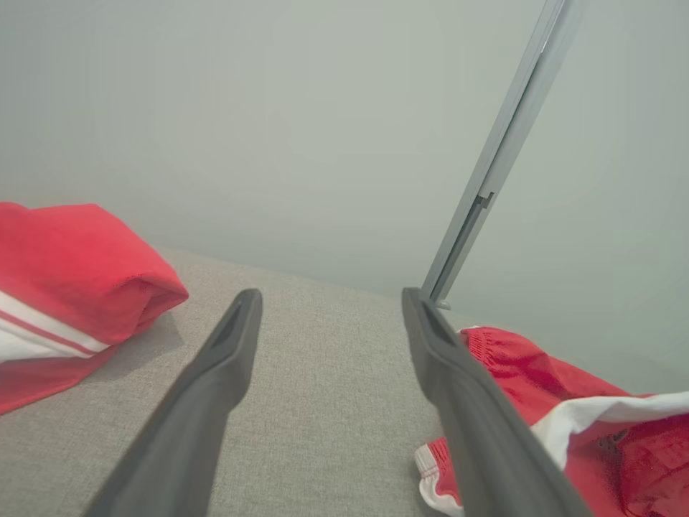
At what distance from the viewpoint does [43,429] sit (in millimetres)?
183

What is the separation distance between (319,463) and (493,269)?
2.183 ft

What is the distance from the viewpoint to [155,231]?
2.186 ft

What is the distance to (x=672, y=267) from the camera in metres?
0.807

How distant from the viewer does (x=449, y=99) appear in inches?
24.50

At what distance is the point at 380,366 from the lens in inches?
12.39

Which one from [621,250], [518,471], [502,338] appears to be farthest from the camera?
[621,250]

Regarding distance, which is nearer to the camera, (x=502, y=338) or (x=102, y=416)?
(x=102, y=416)

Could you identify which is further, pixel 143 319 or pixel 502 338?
pixel 502 338

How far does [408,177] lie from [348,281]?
24.1 cm

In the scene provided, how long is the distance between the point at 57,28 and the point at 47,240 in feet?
1.783

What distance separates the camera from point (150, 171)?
2.042ft

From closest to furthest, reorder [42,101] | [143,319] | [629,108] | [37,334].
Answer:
1. [37,334]
2. [143,319]
3. [42,101]
4. [629,108]

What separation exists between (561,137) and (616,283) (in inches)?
15.54

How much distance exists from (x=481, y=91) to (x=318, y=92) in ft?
0.924

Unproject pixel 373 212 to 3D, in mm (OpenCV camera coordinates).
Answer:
(57, -88, 694)

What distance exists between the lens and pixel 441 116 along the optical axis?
633 millimetres

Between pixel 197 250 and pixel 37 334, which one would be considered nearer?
pixel 37 334

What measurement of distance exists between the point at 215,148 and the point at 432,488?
59.7cm

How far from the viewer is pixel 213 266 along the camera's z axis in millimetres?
417

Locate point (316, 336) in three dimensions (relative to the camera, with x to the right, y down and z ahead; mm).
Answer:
(-27, 74, 331)

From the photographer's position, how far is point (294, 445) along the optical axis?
0.219 meters

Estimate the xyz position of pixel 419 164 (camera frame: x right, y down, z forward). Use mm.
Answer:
(139, -173, 663)
